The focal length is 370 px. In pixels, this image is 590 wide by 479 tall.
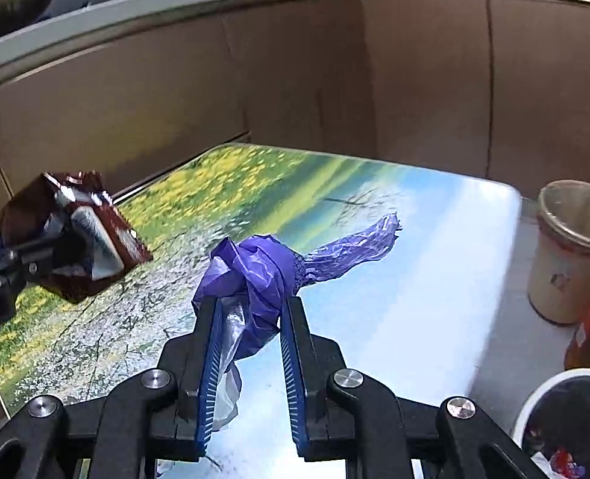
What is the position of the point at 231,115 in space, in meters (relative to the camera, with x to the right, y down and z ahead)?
(-0.150, -0.296, 0.850)

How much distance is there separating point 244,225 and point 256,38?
584 mm

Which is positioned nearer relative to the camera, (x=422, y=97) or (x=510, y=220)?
(x=510, y=220)

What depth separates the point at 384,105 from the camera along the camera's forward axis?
1.262 meters

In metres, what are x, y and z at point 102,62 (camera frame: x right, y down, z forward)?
(-0.358, -0.332, 0.576)

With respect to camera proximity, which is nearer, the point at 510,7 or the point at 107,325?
the point at 107,325

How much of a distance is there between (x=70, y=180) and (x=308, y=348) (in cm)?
16.8

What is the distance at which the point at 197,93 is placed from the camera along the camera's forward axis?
0.758 m

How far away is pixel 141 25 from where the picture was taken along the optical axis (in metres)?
0.602

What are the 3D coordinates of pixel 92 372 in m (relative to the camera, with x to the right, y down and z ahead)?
(-0.191, 0.134, 0.307)

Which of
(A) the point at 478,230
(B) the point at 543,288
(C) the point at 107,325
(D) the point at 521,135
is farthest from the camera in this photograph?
(D) the point at 521,135

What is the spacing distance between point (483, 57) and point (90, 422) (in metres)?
1.200

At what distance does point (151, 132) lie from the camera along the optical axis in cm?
70.9

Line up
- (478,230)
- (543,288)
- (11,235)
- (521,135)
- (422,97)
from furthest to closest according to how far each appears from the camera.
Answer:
1. (422,97)
2. (521,135)
3. (543,288)
4. (478,230)
5. (11,235)

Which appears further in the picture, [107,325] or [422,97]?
[422,97]

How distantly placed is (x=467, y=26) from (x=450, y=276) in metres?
0.927

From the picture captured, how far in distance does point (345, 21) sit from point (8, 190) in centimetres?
106.5

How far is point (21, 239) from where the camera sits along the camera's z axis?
16.8 centimetres

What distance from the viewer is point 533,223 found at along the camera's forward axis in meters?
1.081

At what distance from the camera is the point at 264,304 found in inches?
4.58

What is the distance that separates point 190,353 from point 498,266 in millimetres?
357

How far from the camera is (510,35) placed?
81.9 cm

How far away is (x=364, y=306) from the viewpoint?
1.127 ft
